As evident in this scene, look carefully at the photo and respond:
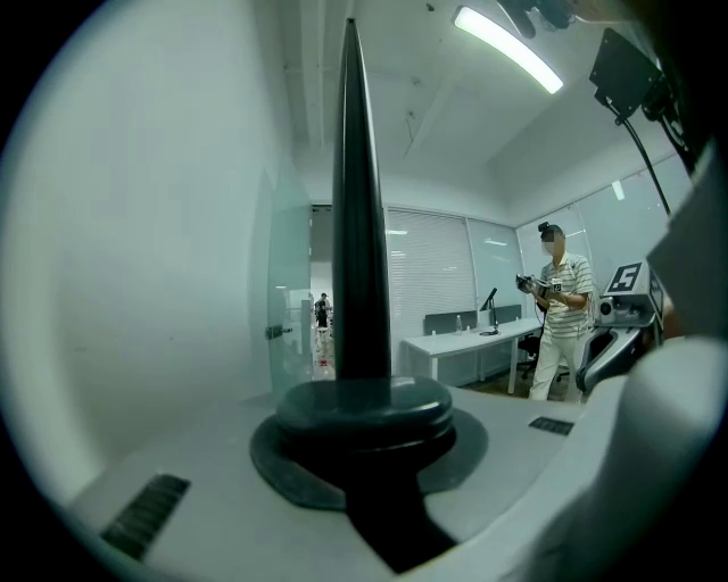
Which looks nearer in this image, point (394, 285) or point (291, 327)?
point (291, 327)

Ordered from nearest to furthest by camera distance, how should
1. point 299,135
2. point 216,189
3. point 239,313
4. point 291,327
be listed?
point 216,189 < point 239,313 < point 291,327 < point 299,135

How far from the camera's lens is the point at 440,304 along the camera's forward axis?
1701 mm

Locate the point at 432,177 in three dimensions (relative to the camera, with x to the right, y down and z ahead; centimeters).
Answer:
(86.1, -141.0, 182.7)

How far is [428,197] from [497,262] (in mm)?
1220

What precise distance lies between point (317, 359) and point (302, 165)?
212.6cm

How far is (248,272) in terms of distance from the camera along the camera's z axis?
811 millimetres

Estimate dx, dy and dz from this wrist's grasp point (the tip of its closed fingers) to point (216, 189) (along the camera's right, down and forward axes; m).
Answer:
(-0.592, -0.459, 0.388)

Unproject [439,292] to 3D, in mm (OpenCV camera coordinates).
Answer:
(795, 20, 1709)

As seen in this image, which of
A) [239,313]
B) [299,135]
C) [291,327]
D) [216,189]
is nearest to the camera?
[216,189]

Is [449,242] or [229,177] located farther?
[449,242]

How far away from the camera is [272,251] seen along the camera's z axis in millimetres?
754

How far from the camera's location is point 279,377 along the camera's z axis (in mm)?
762

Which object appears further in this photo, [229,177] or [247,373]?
[247,373]

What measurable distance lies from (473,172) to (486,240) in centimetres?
109.2

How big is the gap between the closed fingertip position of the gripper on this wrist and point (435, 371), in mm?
1248

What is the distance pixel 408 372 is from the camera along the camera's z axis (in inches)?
62.69

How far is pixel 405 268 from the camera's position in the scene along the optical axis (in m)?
1.671

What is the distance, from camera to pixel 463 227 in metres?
1.824

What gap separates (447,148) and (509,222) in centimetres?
138.6

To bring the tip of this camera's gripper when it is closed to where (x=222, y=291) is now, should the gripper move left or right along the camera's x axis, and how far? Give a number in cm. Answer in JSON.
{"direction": "left", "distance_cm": 59.4}

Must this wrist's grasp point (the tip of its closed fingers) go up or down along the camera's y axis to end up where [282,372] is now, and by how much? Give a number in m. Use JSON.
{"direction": "down", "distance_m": 0.381}

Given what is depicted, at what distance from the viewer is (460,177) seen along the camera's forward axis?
6.228 feet

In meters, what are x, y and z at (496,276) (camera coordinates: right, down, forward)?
(1.683, -0.178, 1.857)

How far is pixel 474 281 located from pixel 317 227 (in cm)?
191.0

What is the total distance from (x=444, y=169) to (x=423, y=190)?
55.4 cm

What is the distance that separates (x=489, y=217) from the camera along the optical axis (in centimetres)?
191.9
